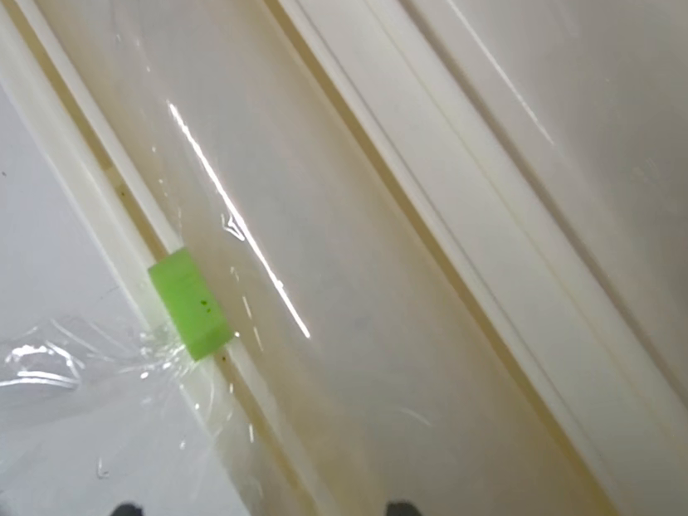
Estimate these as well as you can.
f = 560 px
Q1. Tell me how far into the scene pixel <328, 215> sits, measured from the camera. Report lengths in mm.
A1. Roughly 132 millimetres.

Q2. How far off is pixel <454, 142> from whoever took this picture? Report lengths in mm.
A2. Roughly 129 millimetres from the viewpoint.

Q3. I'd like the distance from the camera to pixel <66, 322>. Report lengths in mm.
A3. Its depth is about 184 millimetres.

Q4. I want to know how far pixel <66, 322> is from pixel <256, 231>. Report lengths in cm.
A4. Estimated: 9.7 centimetres.

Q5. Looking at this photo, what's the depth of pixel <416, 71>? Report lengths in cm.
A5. The depth is 12.9 centimetres.

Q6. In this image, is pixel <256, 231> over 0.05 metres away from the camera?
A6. yes

